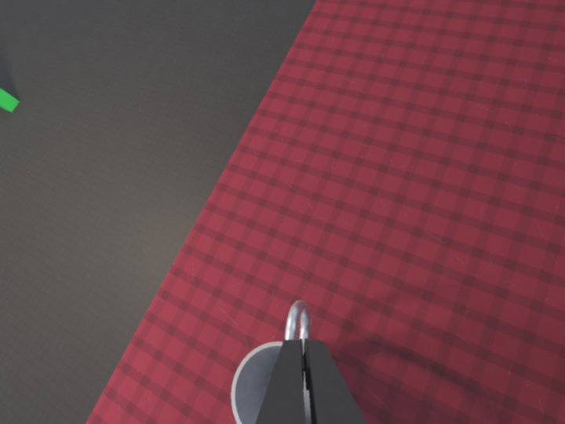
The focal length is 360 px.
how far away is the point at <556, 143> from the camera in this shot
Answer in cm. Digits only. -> 36.7
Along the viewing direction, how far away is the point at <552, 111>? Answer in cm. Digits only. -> 38.0
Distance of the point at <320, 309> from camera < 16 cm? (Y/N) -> N.
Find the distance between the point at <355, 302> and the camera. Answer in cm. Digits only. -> 36.0
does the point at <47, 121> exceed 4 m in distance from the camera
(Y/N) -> N.
